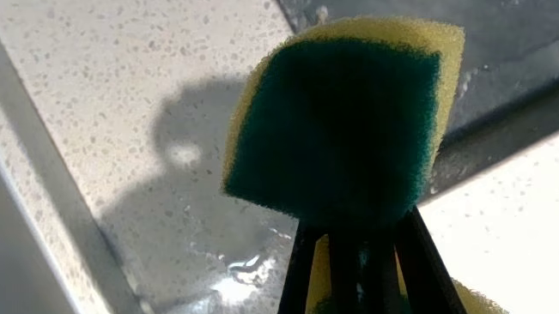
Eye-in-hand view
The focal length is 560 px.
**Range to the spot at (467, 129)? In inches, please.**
20.8 inches

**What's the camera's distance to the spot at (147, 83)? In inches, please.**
13.0 inches

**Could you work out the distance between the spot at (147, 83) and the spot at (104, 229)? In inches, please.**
3.5 inches

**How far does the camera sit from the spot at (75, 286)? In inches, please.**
11.1 inches

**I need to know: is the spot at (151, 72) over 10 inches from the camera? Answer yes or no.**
yes

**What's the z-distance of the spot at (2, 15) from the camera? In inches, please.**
13.1 inches

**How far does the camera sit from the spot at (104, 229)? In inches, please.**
12.8 inches

